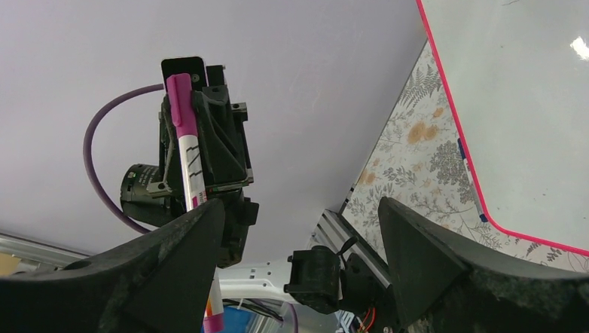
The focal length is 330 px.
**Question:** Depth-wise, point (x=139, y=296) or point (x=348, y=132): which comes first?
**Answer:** point (x=139, y=296)

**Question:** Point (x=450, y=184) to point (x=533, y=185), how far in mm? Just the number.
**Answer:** 186

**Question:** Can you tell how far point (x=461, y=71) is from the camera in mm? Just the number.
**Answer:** 314

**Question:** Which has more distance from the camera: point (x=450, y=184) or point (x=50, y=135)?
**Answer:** point (x=50, y=135)

